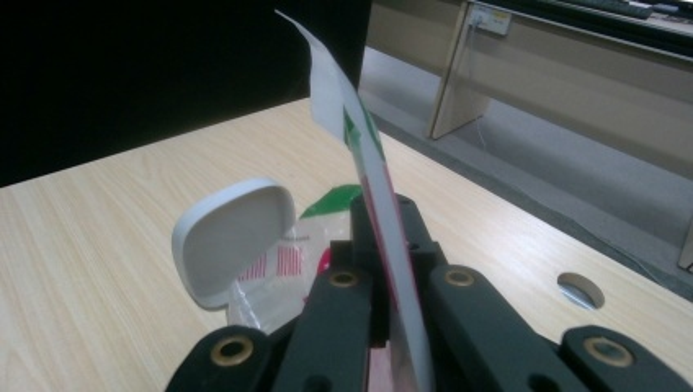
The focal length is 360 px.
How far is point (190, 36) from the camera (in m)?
0.81
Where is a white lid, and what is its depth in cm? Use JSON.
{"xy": [234, 224], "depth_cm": 19.6}
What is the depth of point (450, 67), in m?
1.54
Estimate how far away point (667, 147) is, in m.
1.18
